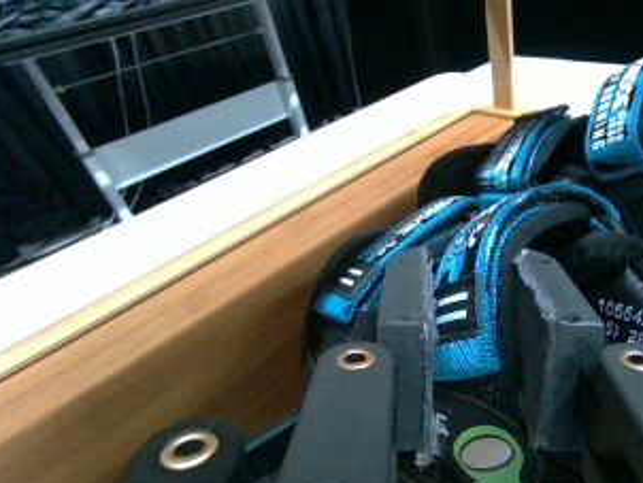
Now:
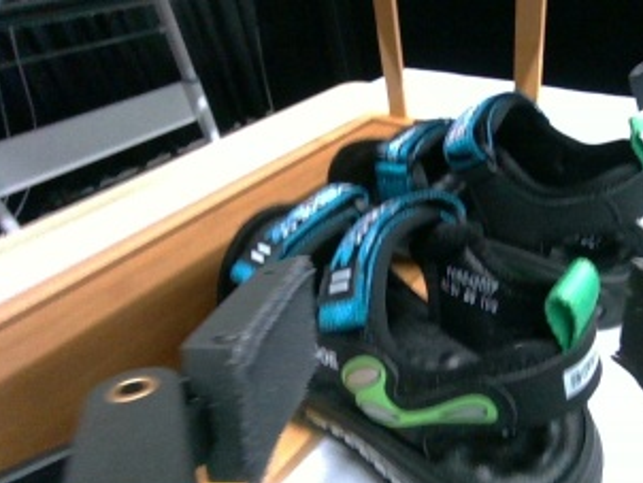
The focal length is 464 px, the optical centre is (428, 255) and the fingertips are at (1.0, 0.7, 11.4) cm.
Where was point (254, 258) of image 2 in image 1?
[343, 283]
